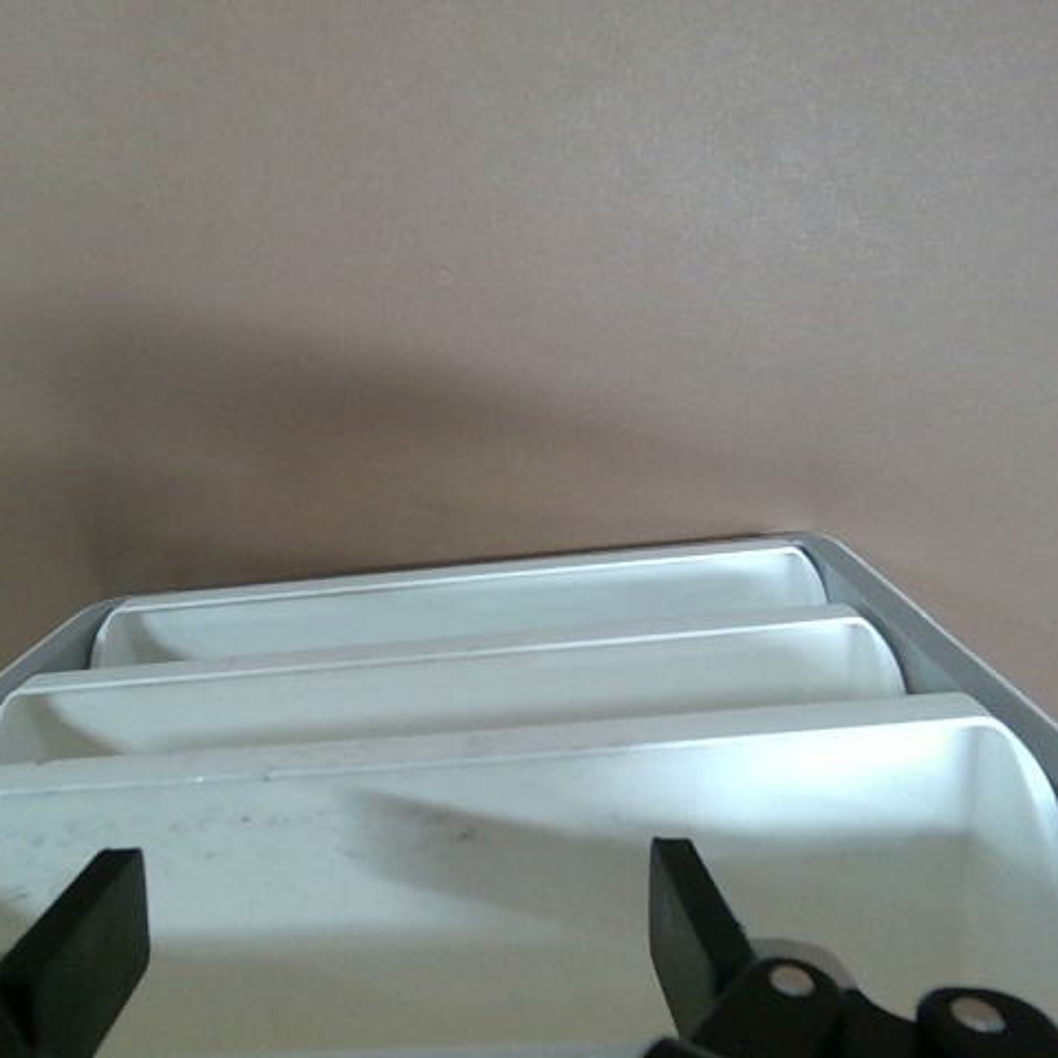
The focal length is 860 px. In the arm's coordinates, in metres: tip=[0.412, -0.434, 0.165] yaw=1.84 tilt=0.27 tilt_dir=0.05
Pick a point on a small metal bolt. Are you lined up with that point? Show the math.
Small metal bolt: pixel (970, 1012)
Going straight down, the gripper lands at: (412, 804)
Gap right in the image ~ 0.072 m
Gap up in the image ~ 0.031 m (measured parallel to the ground, though from here the point appears below the landing spot)
Image right, in the arm's axes = (cos(yaw), sin(yaw)) = (cos(1.84), sin(1.84)) = (-0.266, 0.964)
Image up, in the arm's axes = (-sin(yaw), cos(yaw)) = (-0.964, -0.266)
Move = gap right * image right + gap up * image up = 0.072 * (-0.266, 0.964) + 0.031 * (-0.964, -0.266) = (-0.049, 0.061) m
New position = tip + move = (0.412, -0.434) + (-0.049, 0.061) = (0.363, -0.373) m
Length of the move = sqrt((-0.049)**2 + 0.061**2) = 0.078 m
Lined up (within 0.02 m)? 0.078 >= 0.02, so no
